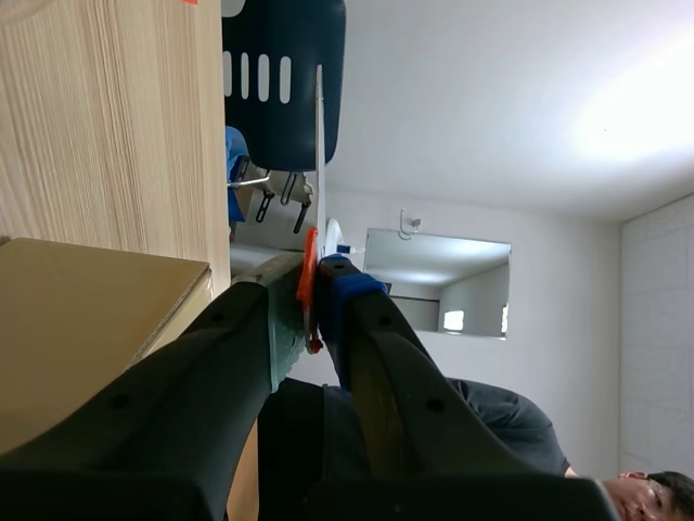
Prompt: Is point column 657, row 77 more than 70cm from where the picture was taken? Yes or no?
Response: yes

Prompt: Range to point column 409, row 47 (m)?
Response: about 1.353m

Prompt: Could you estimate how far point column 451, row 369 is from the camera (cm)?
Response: about 234.3cm

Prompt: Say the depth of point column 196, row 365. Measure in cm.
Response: about 7.3cm

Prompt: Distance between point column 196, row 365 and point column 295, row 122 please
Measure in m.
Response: about 1.055m

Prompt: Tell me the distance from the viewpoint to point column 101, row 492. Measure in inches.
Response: about 1.7in

